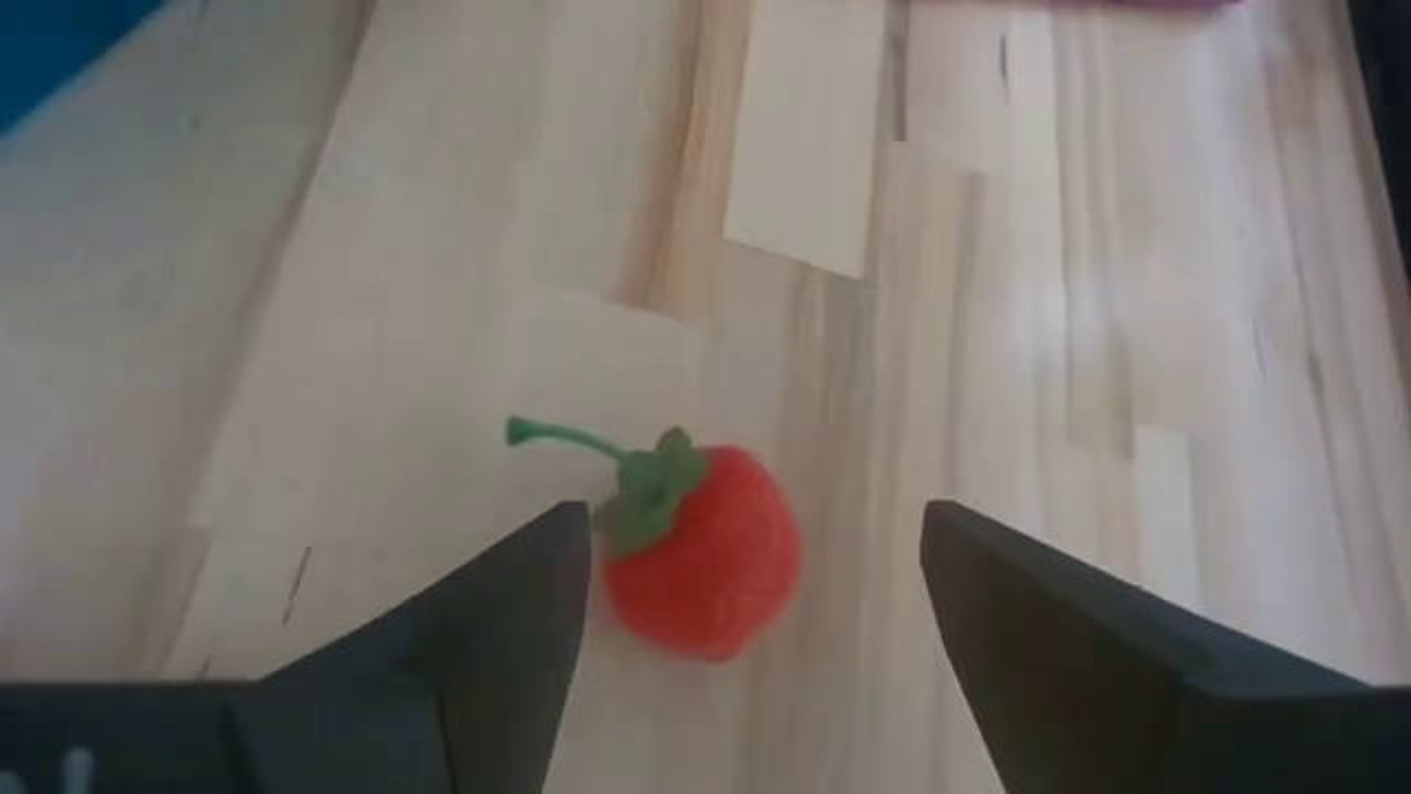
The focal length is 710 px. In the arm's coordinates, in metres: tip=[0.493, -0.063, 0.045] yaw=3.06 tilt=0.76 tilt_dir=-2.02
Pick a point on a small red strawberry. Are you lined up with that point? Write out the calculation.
Small red strawberry: pixel (704, 550)
Going straight down, the gripper lands at: (714, 542)
Offset right in the picture ~ -0.002 m
Offset up in the picture ~ -0.001 m
Picture right, in the arm's axes = (cos(yaw), sin(yaw)) = (cos(3.06), sin(3.06)) = (-0.997, 0.082)
Picture up, in the arm's axes = (-sin(yaw), cos(yaw)) = (-0.082, -0.997)
Move = offset right * picture right + offset up * picture up = -0.002 * (-0.997, 0.082) + (-0.001) * (-0.082, -0.997) = (0.002, 0.001) m
New position = tip + move = (0.493, -0.063) + (0.002, 0.001) = (0.495, -0.062) m
Length of the move = sqrt(0.002**2 + 0.001**2) = 0.002 m
Lined up (within 0.02 m)? 0.002 < 0.02, so yes
